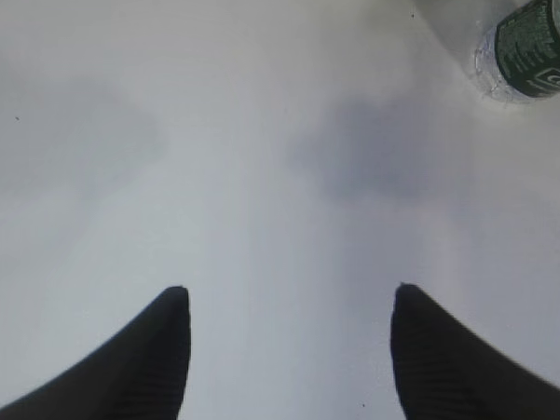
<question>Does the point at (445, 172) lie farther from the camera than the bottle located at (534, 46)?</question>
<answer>Yep</answer>
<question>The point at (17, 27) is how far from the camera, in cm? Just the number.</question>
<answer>27.8</answer>
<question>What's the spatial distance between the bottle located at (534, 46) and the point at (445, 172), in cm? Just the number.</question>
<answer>9.1</answer>
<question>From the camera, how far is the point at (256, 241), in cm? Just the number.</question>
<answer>29.3</answer>
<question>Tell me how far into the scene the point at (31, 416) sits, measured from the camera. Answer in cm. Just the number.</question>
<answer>6.7</answer>
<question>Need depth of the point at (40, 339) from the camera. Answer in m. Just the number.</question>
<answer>0.278</answer>
